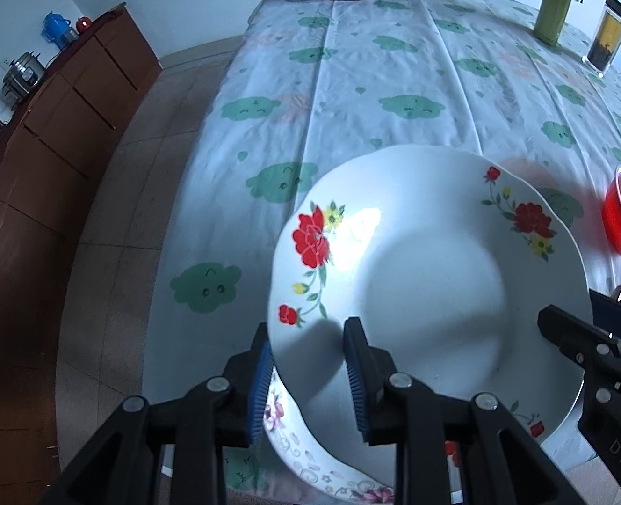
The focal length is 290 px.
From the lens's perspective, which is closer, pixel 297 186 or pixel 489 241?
pixel 489 241

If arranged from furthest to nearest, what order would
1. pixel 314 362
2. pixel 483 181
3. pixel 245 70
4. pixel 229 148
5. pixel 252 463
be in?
pixel 245 70
pixel 229 148
pixel 252 463
pixel 483 181
pixel 314 362

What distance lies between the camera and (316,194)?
0.14m

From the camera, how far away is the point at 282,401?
0.586 ft

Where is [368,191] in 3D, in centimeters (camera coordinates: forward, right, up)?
(14.8, 3.1, 3.3)

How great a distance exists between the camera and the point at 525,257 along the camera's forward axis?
0.13 meters

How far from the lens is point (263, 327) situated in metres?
0.11

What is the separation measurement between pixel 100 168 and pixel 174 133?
590 millimetres

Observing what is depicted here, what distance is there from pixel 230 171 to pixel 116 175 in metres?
1.71

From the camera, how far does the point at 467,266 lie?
0.14 metres

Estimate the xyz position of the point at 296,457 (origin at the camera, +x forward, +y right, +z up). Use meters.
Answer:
(0.157, -0.009, -0.139)

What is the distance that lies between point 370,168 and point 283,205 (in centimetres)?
12.0

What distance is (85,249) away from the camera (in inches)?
52.35

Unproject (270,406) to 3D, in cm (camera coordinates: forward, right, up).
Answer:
(17.0, -2.6, -10.3)

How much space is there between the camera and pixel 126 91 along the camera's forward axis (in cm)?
152.9

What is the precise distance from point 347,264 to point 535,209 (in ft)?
0.39

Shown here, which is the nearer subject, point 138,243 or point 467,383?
point 467,383

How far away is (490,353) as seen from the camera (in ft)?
0.42

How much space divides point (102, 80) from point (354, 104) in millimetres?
2011

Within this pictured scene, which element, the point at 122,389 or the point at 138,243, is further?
the point at 138,243

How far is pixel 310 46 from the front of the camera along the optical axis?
13.40 inches

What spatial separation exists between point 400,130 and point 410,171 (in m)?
0.14

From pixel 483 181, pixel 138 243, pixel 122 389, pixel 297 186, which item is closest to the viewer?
pixel 483 181
